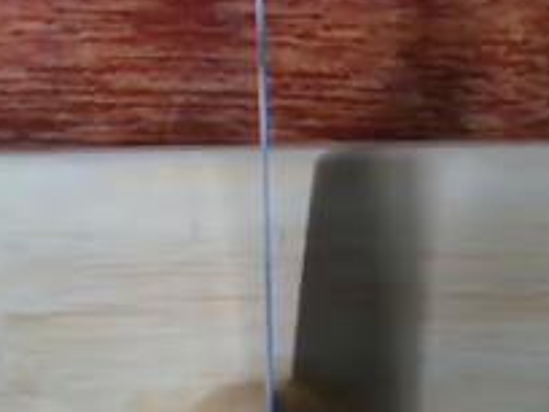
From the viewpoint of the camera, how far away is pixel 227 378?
29.6 cm

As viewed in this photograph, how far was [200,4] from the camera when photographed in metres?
0.30

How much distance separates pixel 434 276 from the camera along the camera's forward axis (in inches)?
11.45

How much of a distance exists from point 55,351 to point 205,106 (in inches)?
2.79

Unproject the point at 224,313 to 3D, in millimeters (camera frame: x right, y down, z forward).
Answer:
(-12, 26, 294)

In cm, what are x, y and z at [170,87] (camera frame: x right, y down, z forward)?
(-2.6, -3.0, 30.4)

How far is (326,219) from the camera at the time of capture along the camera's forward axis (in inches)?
11.44

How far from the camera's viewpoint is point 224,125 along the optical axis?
0.30 meters

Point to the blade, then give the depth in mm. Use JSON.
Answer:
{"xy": [267, 251], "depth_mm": 290}

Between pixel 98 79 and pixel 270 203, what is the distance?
55 mm

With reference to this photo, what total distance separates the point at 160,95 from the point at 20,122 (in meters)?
0.04

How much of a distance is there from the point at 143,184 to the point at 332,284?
0.168 ft

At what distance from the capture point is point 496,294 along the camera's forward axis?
291 mm

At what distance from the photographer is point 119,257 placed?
0.963 feet

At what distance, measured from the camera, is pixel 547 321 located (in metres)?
0.29
